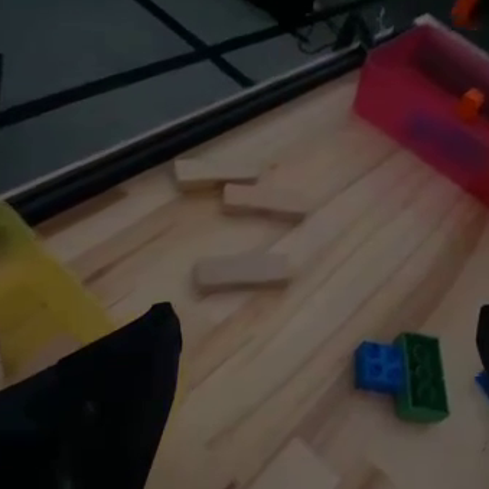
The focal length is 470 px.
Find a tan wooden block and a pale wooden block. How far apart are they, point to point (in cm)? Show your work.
Tan wooden block: pixel (198, 173), depth ≈ 42.6 cm
Pale wooden block: pixel (276, 202), depth ≈ 43.3 cm
Difference in the image plane ≈ 7.5 cm
Depth difference = 43.3 − 42.6 = 0.7 cm
Total distance = √(difference in the image plane² + depth difference²) = √(7.5² + 0.7²) = 7.5 cm
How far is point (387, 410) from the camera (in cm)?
35.4
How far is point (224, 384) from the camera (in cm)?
32.9
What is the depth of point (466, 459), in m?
0.348
